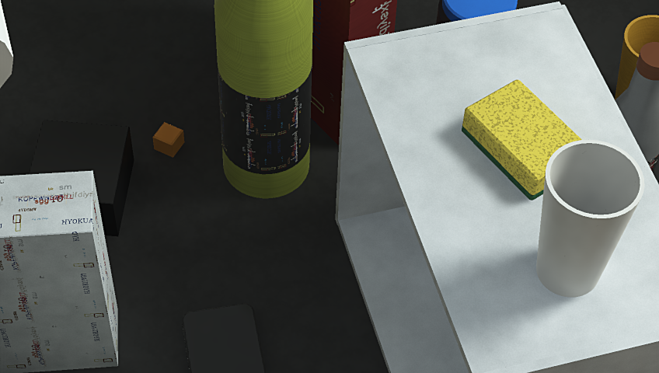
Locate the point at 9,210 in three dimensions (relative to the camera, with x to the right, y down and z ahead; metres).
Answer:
(-0.256, 0.020, 1.120)

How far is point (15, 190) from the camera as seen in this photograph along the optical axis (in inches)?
44.59

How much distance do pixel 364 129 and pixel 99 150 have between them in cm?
27.1

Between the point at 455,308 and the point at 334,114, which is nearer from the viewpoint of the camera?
the point at 455,308

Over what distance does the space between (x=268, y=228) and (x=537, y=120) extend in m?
0.370

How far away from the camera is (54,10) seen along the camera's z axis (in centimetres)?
155.0

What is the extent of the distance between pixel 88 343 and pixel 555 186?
471 millimetres

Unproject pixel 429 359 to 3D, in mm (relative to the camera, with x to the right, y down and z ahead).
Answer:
(92, 159, 1287)

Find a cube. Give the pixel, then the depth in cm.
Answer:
[169,139], 141.6 cm

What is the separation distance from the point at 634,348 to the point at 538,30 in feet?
1.030

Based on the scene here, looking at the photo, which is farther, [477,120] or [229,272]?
[229,272]

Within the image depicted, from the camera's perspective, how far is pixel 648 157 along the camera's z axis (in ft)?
4.237

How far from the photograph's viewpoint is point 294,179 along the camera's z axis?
139.5cm

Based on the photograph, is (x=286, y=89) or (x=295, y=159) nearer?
(x=286, y=89)

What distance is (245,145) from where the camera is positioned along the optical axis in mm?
1341

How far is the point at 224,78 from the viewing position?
1.287 metres

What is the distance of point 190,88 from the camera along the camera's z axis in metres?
1.487

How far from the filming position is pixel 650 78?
1.224 meters
